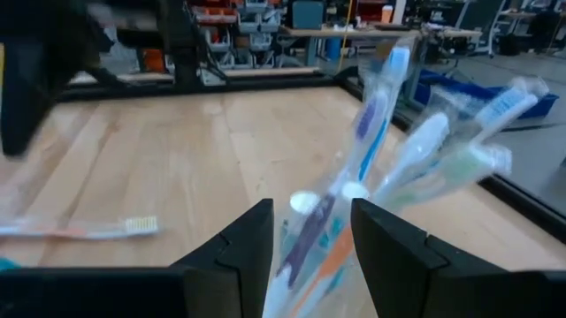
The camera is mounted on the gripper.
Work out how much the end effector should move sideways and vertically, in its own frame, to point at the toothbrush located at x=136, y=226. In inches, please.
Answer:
It's 6.2 inches to the left and 4.1 inches down.
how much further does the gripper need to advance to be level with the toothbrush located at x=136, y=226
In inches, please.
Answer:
The toothbrush located at x=136, y=226 is 5.7 inches ahead.
